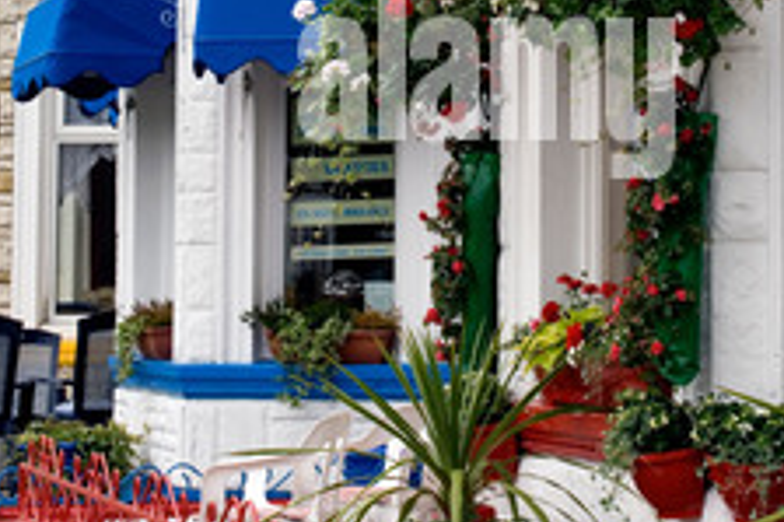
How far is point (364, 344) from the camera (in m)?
13.227
